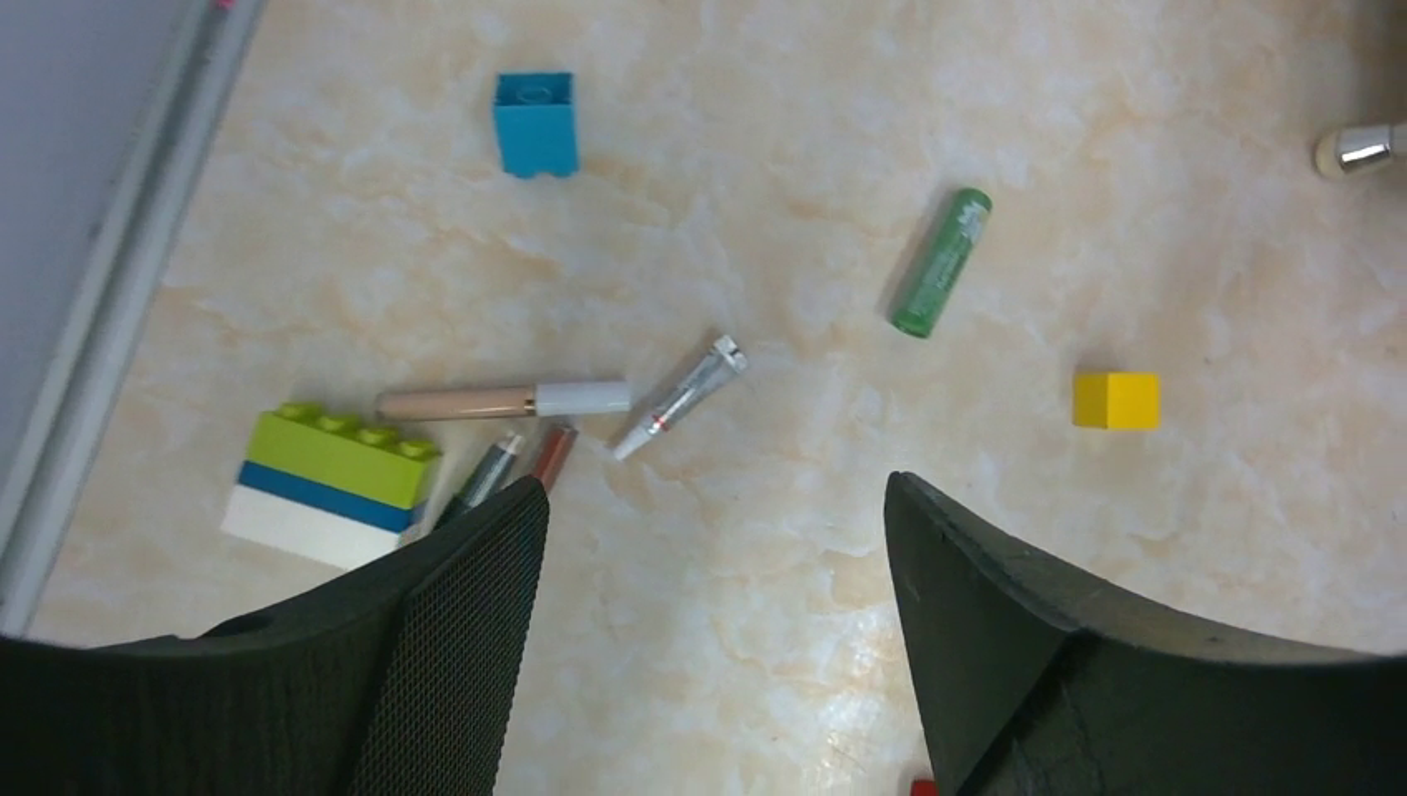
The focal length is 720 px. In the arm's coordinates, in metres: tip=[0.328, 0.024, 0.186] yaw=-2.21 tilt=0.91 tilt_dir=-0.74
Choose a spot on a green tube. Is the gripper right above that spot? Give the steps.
Green tube: at (934, 272)
Spot straight below the gripper: (667, 454)
Error right in the image ≈ 0.116 m
Error up in the image ≈ 0.080 m
Image right, in the arm's axes = (cos(yaw), sin(yaw)) = (cos(-2.21), sin(-2.21)) = (-0.597, -0.803)
Image up, in the arm's axes = (-sin(yaw), cos(yaw)) = (0.803, -0.597)
Move = error right × image right + error up × image up = 0.116 × (-0.597, -0.803) + 0.080 × (0.803, -0.597) = (-0.005, -0.141) m
Target = tip + move = (0.328, 0.024) + (-0.005, -0.141) = (0.323, -0.117) m
Length of the move = √((-0.005)² + (-0.141)²) = 0.141 m
Lined up (within 0.02 m)? 0.141 ≥ 0.02, so no
